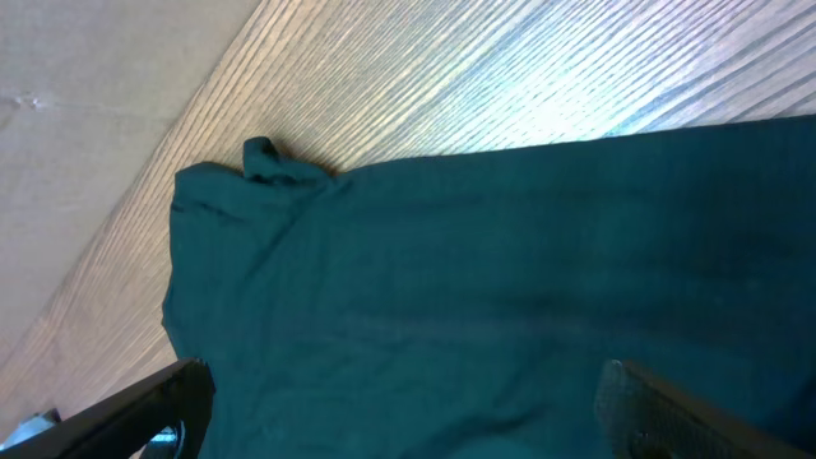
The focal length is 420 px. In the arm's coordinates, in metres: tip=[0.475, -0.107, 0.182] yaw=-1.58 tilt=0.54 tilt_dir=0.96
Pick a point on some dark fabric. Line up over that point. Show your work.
Dark fabric: pixel (409, 295)
Going straight down, the gripper lands at: (538, 249)
Gap right in the picture ≈ -0.092 m
Gap up in the picture ≈ -0.043 m
Picture right, in the arm's axes = (cos(yaw), sin(yaw)) = (cos(-1.58), sin(-1.58)) = (-0.009, -1.000)
Picture up, in the arm's axes = (-sin(yaw), cos(yaw)) = (1.000, -0.009)
Move = gap right · picture right + gap up · picture up = -0.092 · (-0.009, -1.000) + (-0.043) · (1.000, -0.009) = (-0.042, 0.092) m
Goal = tip + move = (0.475, -0.107) + (-0.042, 0.092) = (0.433, -0.015) m
Length of the move = √((-0.042)² + 0.092²) = 0.101 m
Lined up already (within 0.02 m)? 0.101 ≥ 0.02, so no
